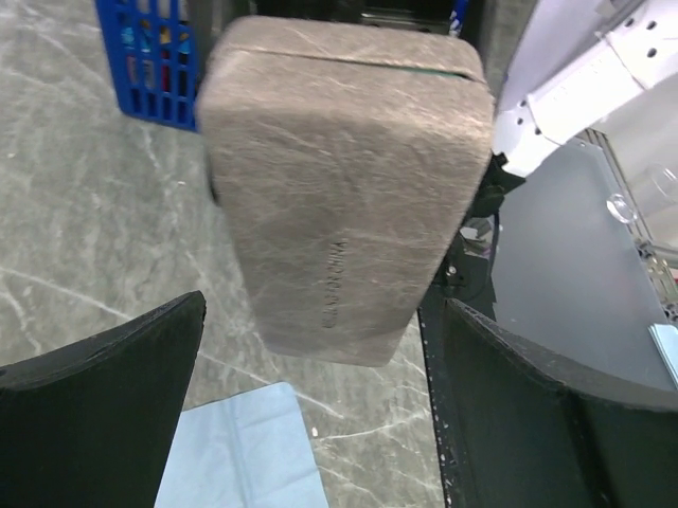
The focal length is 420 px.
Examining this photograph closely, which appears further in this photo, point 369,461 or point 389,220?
point 369,461

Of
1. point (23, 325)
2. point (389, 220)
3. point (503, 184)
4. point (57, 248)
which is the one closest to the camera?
point (389, 220)

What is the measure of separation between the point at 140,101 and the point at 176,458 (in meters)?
0.357

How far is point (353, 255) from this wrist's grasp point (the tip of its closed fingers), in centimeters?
3.3

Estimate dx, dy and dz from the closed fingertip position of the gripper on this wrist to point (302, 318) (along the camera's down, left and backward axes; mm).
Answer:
(7, 8, -17)

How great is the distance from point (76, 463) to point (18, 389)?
0.073 feet

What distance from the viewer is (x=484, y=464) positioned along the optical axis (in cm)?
10.3

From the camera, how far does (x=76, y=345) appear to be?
9.4cm

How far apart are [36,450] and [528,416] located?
88mm

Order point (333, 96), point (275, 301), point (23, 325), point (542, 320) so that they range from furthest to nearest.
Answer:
point (542, 320), point (23, 325), point (275, 301), point (333, 96)

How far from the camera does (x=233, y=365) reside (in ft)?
1.259

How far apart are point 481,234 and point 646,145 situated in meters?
0.738

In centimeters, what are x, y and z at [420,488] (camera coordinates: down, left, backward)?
(22.6, -8.0, -40.0)

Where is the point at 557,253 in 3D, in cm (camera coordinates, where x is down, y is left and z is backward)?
(-0.5, -34.8, -65.1)

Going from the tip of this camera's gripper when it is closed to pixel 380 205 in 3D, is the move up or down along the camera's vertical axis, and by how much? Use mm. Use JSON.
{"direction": "up", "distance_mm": 30}

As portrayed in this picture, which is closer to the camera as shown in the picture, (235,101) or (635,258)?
(235,101)

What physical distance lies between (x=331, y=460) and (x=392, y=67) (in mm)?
369

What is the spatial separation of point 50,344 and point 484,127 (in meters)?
0.376

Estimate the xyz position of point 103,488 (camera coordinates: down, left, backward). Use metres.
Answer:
(0.050, 0.050, -0.088)

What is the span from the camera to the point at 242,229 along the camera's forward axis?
11.9 centimetres

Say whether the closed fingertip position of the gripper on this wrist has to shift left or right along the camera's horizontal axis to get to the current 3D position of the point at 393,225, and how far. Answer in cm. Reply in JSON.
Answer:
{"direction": "right", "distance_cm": 2.1}

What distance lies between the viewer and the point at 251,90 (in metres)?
0.084

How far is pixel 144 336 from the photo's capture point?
4.10 inches

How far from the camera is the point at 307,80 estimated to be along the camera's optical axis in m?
0.086

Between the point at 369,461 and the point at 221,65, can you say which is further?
the point at 369,461

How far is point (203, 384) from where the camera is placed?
0.366 meters

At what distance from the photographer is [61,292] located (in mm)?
354
